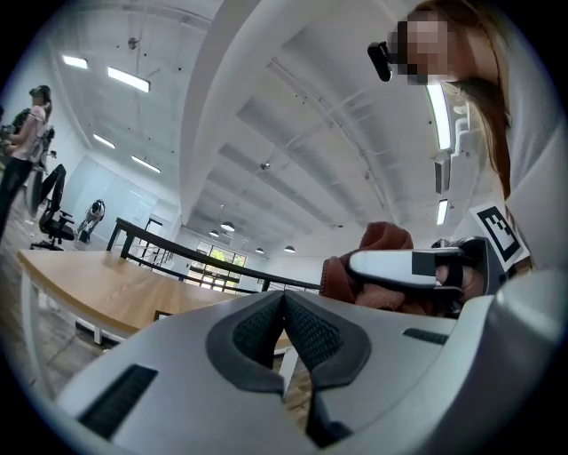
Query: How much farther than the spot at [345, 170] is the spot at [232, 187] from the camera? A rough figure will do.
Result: 7 ft farther.
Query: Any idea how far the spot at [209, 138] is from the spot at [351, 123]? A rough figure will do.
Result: About 8 ft.
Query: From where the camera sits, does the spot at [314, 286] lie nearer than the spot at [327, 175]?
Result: yes
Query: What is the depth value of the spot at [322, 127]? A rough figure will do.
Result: 7 ft or so.
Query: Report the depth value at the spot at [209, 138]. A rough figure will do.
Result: 6 ft or so.
